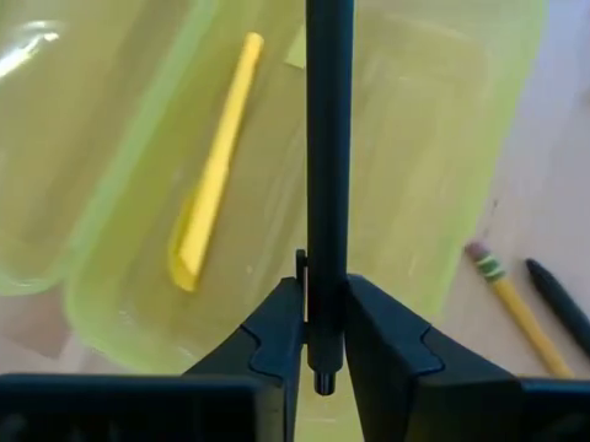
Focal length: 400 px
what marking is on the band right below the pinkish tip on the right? it has green stripes going around it.
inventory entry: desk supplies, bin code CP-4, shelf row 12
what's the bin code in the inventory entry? CP-4
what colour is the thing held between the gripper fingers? black
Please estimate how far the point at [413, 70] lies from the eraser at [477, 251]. 10.4 cm
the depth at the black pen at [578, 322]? 20.2 cm
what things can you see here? plastic container, pens, a pencil
